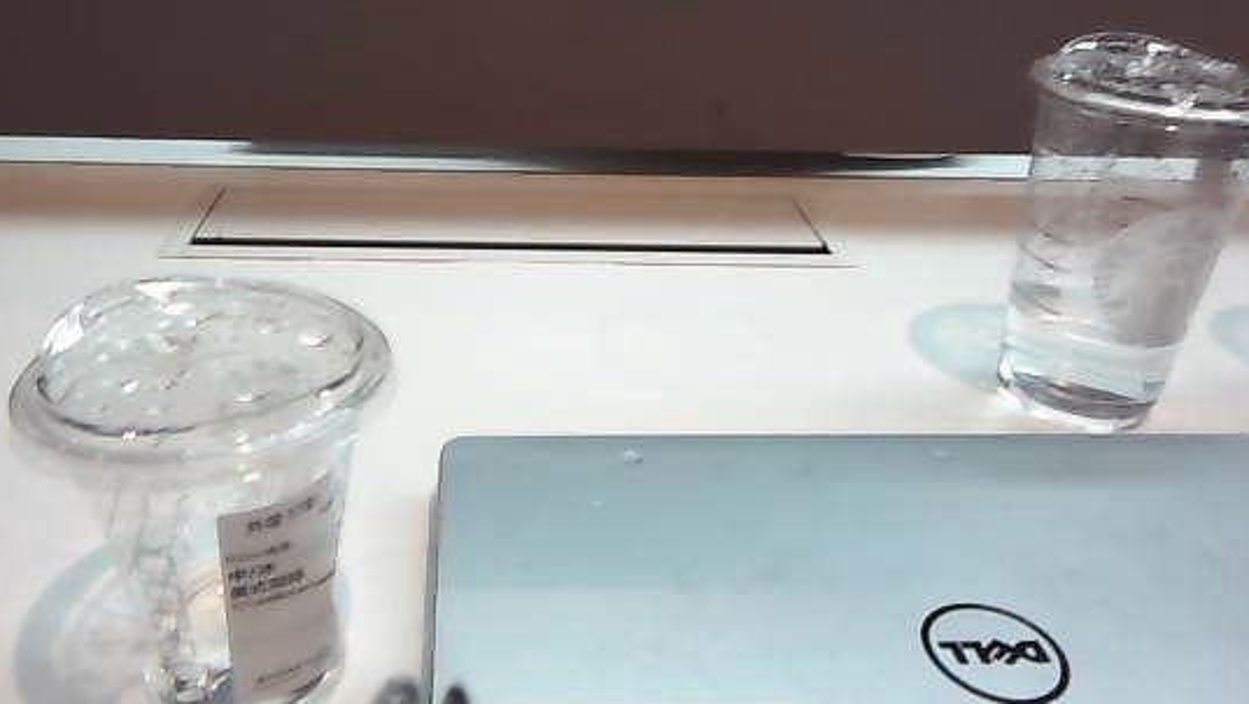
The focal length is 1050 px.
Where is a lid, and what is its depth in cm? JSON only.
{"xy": [173, 367], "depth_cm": 26.7}
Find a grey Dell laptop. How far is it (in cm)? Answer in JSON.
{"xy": [1003, 623], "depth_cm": 32.0}
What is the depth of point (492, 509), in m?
0.362
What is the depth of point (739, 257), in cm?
61.8
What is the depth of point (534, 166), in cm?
73.7
